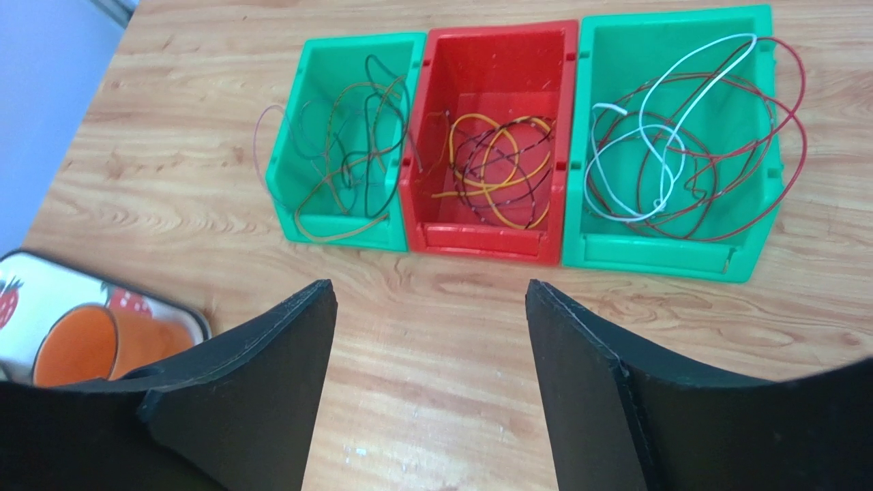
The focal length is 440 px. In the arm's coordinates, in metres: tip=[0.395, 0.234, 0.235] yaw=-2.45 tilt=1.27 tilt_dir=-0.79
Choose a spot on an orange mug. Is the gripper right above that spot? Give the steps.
Orange mug: at (101, 341)
Where the gripper would land: (509, 363)
Gap right in the image ~ -0.339 m
Gap up in the image ~ 0.021 m
Image right, in the arm's axes = (cos(yaw), sin(yaw)) = (cos(-2.45), sin(-2.45)) = (-0.770, -0.638)
Image up, in the arm's axes = (-sin(yaw), cos(yaw)) = (0.638, -0.770)
Move = gap right * image right + gap up * image up = -0.339 * (-0.770, -0.638) + 0.021 * (0.638, -0.770) = (0.274, 0.200) m
New position = tip + move = (0.395, 0.234) + (0.274, 0.200) = (0.669, 0.434) m
Distance to move = sqrt(0.274**2 + 0.200**2) = 0.339 m
Lined up (within 0.02 m)? 0.339 >= 0.02, so no
